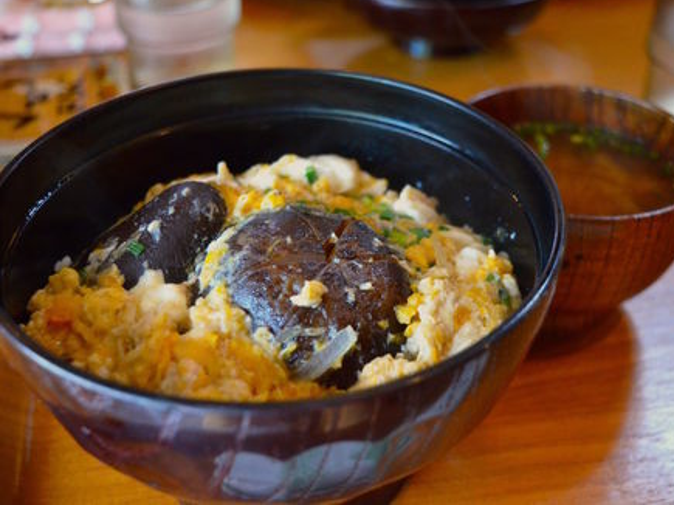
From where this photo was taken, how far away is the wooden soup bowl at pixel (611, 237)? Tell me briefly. Estimated at 44 centimeters.
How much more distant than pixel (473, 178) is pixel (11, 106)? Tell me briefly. 15 centimeters.
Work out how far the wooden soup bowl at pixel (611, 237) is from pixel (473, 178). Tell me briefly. Around 5 centimeters, point to point.
